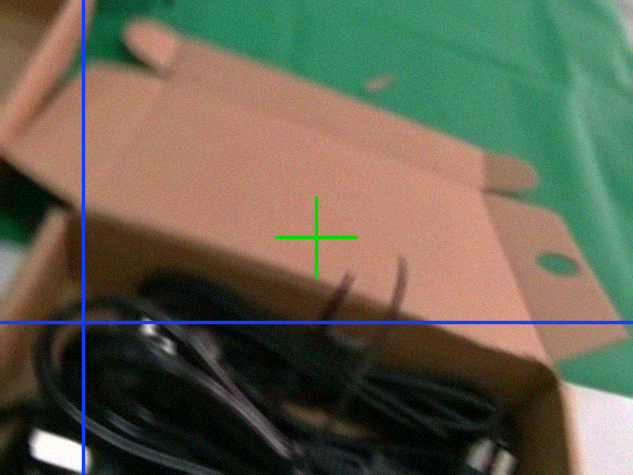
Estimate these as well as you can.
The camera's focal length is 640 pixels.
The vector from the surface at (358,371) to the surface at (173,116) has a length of 7.2 inches.
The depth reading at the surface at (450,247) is 14.7 inches.
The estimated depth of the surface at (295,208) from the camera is 13.5 inches.
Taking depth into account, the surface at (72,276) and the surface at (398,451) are 6.8 inches apart.
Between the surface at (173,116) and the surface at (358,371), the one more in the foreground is the surface at (358,371).
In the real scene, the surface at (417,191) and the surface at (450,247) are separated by 2.2 inches, point to point.
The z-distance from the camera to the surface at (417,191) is 16.4 inches.
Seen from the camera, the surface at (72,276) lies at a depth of 11.7 inches.
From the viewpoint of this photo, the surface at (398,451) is 11.8 inches away.
